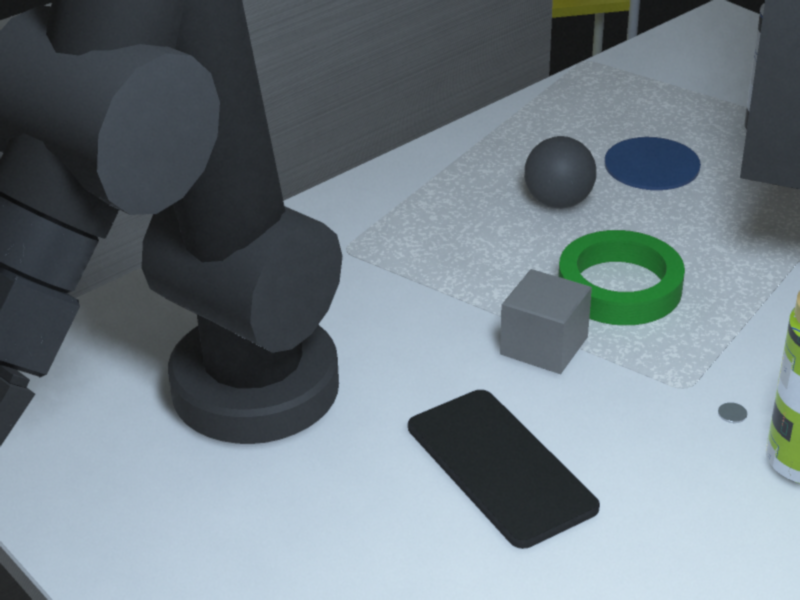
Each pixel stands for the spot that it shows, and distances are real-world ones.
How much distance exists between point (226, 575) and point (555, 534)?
23.1 centimetres

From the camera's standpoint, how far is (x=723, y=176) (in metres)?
1.39

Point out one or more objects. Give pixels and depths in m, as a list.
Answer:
- coaster (652, 163): 1.404 m

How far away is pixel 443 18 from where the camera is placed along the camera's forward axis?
5.953ft

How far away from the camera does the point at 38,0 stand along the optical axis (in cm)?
391.0

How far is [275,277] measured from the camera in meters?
1.02

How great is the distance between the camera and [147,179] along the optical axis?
869 millimetres

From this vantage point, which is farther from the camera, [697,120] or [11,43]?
[697,120]

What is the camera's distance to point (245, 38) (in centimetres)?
93.9

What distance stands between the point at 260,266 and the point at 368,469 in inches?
7.13

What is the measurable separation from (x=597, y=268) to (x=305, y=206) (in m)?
0.28

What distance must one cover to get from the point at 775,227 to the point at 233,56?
0.60 meters

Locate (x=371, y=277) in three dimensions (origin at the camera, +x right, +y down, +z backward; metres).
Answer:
(-0.025, -0.020, -1.273)

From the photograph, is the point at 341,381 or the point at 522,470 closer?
the point at 522,470

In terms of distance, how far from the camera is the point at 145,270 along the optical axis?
107.3cm

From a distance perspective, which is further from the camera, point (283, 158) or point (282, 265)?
point (283, 158)

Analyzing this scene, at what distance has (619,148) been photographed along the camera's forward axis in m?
1.43

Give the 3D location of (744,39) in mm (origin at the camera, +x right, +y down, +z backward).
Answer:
(384, -290, -1617)
